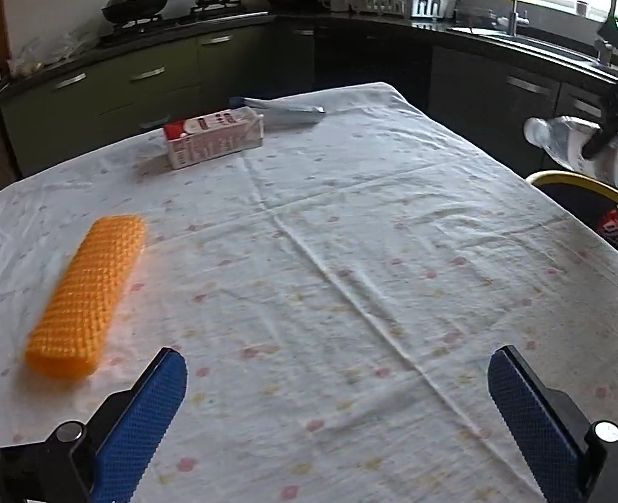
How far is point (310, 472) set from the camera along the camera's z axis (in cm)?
15.6

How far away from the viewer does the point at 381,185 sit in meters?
0.351

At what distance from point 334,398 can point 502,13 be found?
151.9cm

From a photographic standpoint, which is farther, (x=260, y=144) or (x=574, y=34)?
(x=574, y=34)

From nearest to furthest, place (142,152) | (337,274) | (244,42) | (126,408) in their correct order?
(126,408) → (337,274) → (142,152) → (244,42)

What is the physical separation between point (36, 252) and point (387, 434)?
1.136 ft

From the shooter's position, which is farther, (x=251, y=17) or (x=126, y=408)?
(x=251, y=17)

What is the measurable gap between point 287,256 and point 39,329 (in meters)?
0.189

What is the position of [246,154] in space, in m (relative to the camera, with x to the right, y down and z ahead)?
(-0.073, -0.111, 0.418)

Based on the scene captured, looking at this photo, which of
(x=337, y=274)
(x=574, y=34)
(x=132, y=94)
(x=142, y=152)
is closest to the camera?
(x=337, y=274)

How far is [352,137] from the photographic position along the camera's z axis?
0.446 m

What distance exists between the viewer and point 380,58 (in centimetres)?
109.4

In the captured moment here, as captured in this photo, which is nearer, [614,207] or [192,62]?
[614,207]

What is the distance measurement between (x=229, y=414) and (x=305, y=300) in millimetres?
91

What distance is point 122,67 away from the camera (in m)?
1.225

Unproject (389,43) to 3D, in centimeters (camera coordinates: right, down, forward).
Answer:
(24.6, -66.0, 103.4)

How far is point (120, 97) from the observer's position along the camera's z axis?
1.280 m

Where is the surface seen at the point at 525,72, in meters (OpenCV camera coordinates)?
(0.510, -0.430, 0.708)

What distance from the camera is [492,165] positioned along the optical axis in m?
0.383

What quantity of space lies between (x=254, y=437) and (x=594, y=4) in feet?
5.167

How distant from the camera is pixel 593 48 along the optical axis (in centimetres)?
86.6

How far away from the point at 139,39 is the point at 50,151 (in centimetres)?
57.5

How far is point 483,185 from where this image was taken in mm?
350
